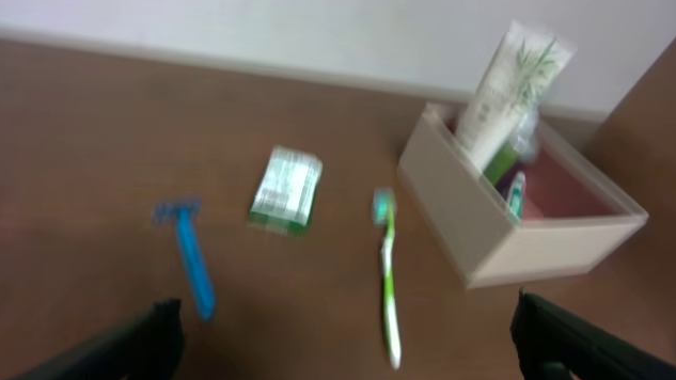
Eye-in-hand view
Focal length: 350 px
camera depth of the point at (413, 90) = 27.1 in.
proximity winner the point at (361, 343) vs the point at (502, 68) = The point at (361, 343).
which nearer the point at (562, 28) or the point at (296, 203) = The point at (296, 203).
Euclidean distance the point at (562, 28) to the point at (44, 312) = 35.3 in.
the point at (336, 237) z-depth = 13.7 in.
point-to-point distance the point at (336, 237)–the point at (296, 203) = 2.2 in.
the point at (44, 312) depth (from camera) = 9.1 in.
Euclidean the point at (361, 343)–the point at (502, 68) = 11.3 in.
